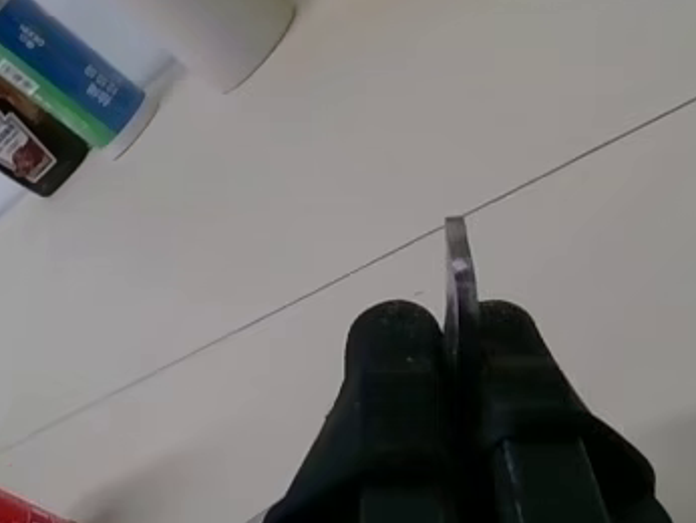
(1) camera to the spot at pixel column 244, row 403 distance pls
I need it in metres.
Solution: ~0.275 m
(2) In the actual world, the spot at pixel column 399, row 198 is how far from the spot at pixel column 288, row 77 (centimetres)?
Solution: ~19.3 cm
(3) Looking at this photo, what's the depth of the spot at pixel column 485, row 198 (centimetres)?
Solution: ~24.3 cm
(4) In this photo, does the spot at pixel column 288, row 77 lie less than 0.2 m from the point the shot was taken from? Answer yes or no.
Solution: no
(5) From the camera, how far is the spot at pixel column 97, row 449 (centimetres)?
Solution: ~34.0 cm
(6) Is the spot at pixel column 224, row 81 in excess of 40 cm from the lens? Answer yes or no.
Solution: yes
